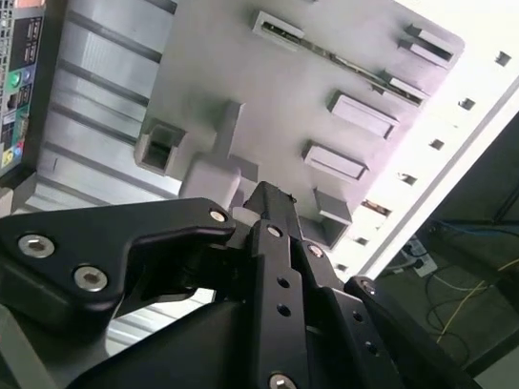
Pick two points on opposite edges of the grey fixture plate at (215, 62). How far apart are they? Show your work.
Real size ~ 21.6 cm
Edges: (165, 51), (409, 128)
Size in the image = sqrt((409 - 165)**2 + (128 - 51)**2) = 256 px
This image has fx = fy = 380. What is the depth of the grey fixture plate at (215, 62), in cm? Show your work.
Distance from the camera = focal length * real size / size in the image = 380 * 21.6 / 256 = 32.1 cm
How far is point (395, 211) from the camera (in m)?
0.38
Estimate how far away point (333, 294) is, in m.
0.10
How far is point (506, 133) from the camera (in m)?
1.14
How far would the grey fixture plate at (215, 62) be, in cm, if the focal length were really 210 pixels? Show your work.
Distance from the camera = focal length * real size / size in the image = 210 * 21.6 / 256 = 17.7 cm
